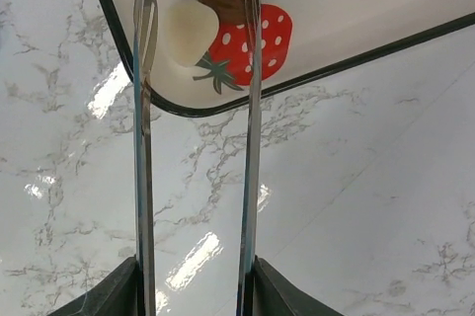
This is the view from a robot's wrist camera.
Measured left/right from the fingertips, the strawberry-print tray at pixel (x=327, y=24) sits 7.8 centimeters right.
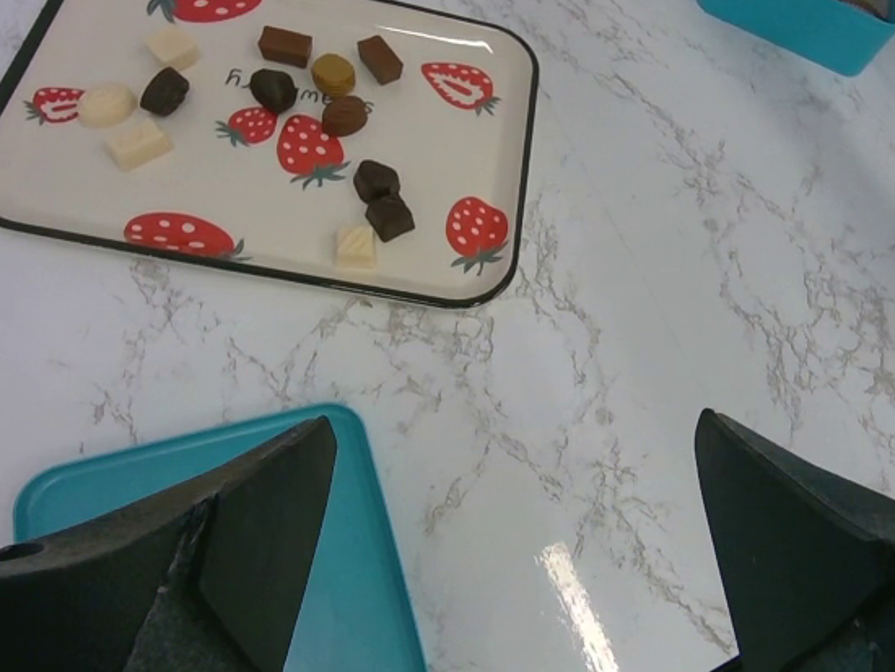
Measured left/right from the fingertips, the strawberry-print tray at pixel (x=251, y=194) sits 18.1 centimeters left.
